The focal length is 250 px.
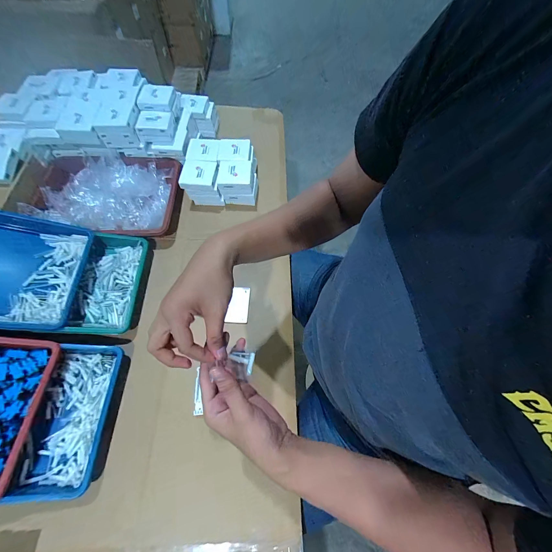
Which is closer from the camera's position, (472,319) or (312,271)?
(472,319)

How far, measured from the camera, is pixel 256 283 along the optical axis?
598mm

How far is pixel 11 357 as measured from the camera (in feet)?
1.45

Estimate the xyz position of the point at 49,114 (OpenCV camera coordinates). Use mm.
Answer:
(-544, -388, 606)

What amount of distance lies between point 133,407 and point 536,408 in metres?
0.61

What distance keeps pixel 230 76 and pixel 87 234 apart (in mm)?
2444

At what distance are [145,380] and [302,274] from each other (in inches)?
16.51

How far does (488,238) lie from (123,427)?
0.64m

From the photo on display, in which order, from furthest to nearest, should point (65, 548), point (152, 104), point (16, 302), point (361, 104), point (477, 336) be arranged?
point (361, 104) → point (152, 104) → point (16, 302) → point (65, 548) → point (477, 336)

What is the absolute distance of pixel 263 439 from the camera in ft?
0.93

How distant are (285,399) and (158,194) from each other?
59.8 cm

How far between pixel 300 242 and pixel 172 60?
209.3cm

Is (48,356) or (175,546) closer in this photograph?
(175,546)

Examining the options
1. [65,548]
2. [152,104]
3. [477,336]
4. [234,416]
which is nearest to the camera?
[477,336]

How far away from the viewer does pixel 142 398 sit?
0.53 m

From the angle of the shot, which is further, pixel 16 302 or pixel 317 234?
pixel 16 302

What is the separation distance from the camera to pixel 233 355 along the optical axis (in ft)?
1.10

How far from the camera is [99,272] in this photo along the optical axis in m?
0.57

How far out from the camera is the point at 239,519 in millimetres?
443

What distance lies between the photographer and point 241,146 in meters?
0.70

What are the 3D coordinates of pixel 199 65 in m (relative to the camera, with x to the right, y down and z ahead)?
(-0.619, -1.704, 2.042)

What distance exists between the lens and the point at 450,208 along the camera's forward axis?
198 mm

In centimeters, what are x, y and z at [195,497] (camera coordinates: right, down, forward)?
(-14.9, 41.1, 46.9)
